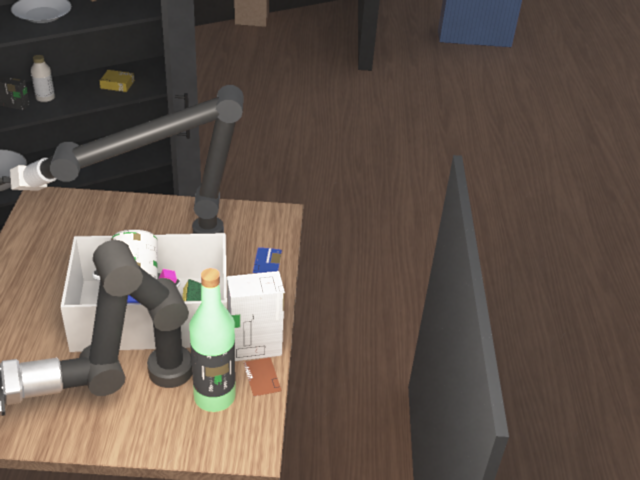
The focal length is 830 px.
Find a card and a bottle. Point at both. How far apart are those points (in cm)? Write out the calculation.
Card: at (267, 260), depth: about 181.4 cm
Bottle: at (212, 348), depth: about 138.5 cm
Offset across the image: about 15.1 cm
Depth offset = 181.4 - 138.5 = 42.9 cm
Total distance = sqrt(offset across the image^2 + depth offset^2) = sqrt(15.1^2 + 42.9^2) = 45.5 cm
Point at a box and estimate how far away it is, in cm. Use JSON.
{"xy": [256, 314], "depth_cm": 151.7}
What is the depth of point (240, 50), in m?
3.929
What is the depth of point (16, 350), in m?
1.576
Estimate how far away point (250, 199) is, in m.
3.046
